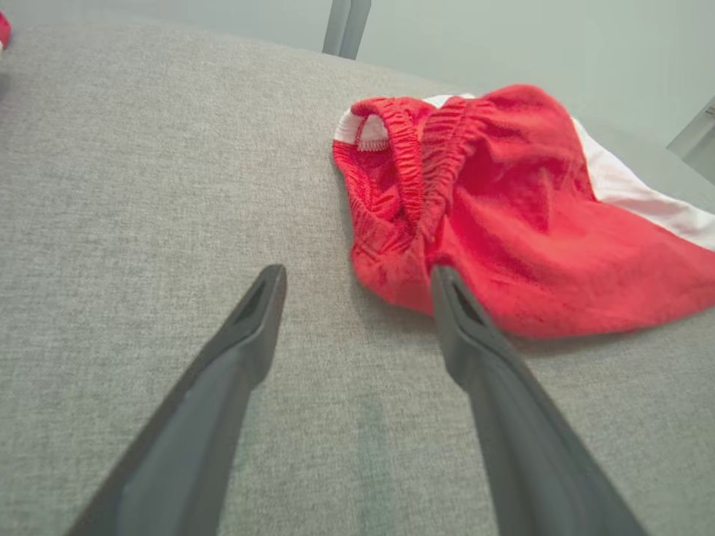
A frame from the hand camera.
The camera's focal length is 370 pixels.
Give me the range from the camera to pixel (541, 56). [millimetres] approx. 743 mm
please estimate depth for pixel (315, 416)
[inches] approx. 5.3 in
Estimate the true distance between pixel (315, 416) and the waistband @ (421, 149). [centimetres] approx. 12.0 cm
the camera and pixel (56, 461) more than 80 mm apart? yes
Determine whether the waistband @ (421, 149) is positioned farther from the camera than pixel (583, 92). no
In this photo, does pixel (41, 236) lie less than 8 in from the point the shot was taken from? yes
